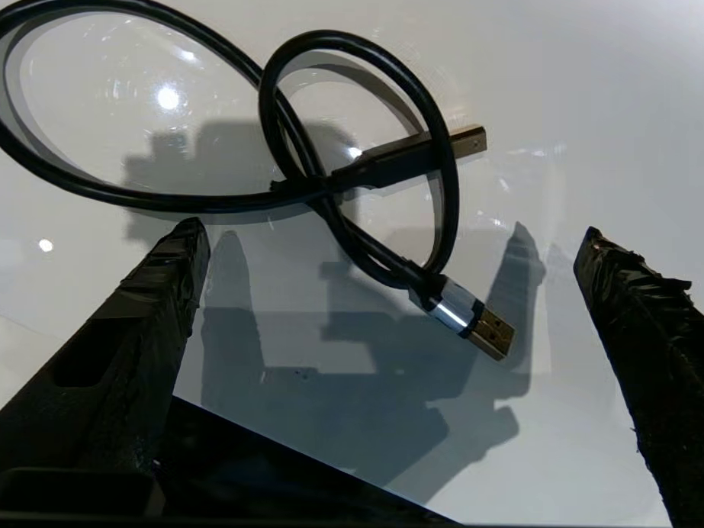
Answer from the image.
The scene depth at the surface at column 532, row 452 is 16.4 centimetres.
From the viewpoint of this photo, the surface at column 355, row 191 is 14.7 centimetres away.
Between the surface at column 386, row 143 and the surface at column 532, row 452, the distance is 11.2 centimetres.
The camera sees the surface at column 189, row 75 at a depth of 13.8 centimetres.
In camera coordinates, the surface at column 520, row 427 has a depth of 16.2 centimetres.
Judging by eye, the surface at column 40, row 247 is 14.1 centimetres from the camera.
Looking through the camera, the surface at column 474, row 177 is about 15.0 centimetres away.
